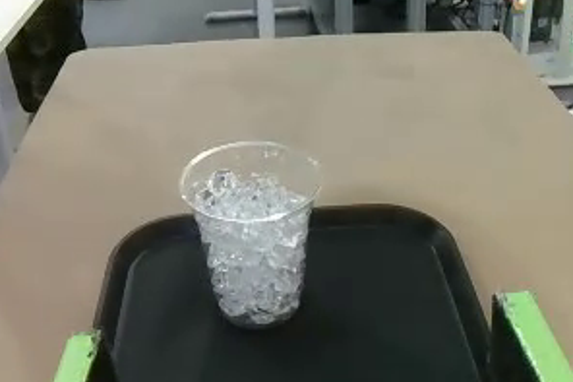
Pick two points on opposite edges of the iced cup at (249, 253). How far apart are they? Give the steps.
Actual span ≈ 12.6 cm
Endpoints: (249, 142), (249, 326)
Span in pixels = 326 - 142 = 184 px
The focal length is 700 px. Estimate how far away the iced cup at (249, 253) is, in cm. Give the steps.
Depth = focal length · actual span / span in pixels = 700 · 12.6 / 184 = 47.9 cm
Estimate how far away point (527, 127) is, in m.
0.718
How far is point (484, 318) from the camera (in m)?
0.452
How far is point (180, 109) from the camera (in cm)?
75.5
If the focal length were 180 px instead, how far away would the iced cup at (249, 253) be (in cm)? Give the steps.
Depth = focal length · actual span / span in pixels = 180 · 12.6 / 184 = 12.3 cm
